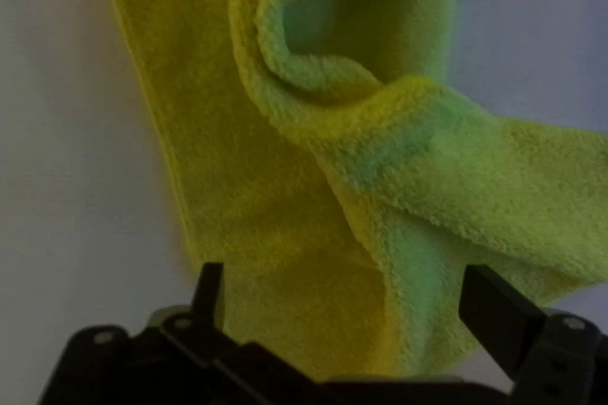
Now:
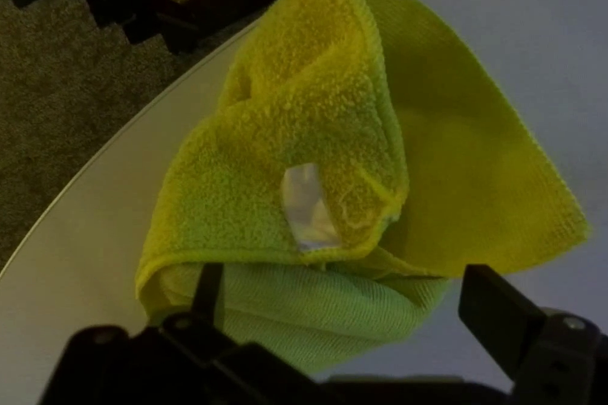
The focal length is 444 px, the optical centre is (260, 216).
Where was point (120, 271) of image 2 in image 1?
[69, 23]
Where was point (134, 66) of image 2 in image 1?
out of view
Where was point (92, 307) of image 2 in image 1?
[26, 74]
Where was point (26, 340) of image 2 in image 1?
out of view
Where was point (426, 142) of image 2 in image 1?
out of view
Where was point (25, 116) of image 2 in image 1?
out of view
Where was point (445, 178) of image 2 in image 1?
out of view
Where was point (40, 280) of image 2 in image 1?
out of view
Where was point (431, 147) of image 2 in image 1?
out of view
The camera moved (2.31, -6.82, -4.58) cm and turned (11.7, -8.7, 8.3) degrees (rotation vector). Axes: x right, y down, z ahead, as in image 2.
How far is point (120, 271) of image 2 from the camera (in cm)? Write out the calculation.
In image 1: (69, 23)
Lens distortion: small
Corrected for the turn = (69, 23) rotated by (-11.7, 8.7, -8.3) degrees = (136, 151)
Parallax in y = 151 - 271 = -120 px
Pixels from centre = 151 - 216 = -65 px
Depth = (focal length * move down - pixels from centre * move ahead) / parallax = (444 * (-6.82) - (-65) * (-4.58)) / (-120) = (-3028.08 - 297.7) / (-120) = -3325.78 / (-120) = 27.7 cm
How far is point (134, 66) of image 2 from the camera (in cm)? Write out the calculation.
In image 1: out of view, so can't triangulate
Depth by eye: about 100.3 cm
